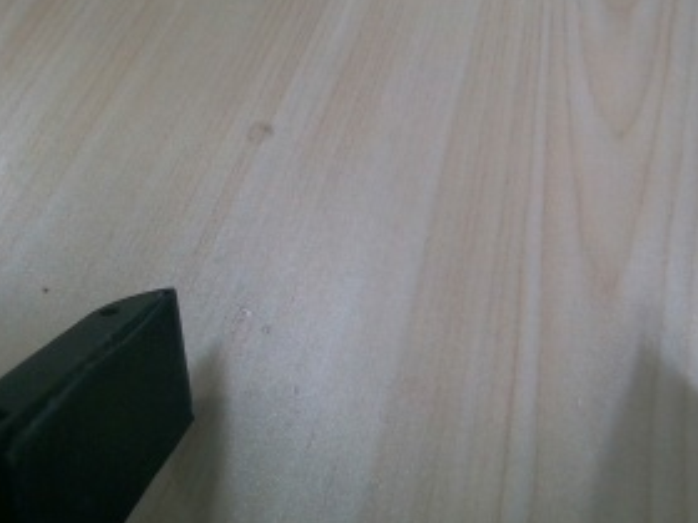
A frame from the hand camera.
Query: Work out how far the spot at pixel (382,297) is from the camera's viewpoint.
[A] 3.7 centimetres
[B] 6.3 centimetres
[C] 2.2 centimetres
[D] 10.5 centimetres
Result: D
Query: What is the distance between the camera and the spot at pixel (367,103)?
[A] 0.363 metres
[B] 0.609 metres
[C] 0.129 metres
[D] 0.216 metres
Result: C
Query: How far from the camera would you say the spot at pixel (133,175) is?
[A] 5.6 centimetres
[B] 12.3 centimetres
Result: B
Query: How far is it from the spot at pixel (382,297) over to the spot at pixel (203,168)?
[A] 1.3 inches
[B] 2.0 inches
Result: B
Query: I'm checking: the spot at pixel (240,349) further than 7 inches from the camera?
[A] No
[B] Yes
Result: A
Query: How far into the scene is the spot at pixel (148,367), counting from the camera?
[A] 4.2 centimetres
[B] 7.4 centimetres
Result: B
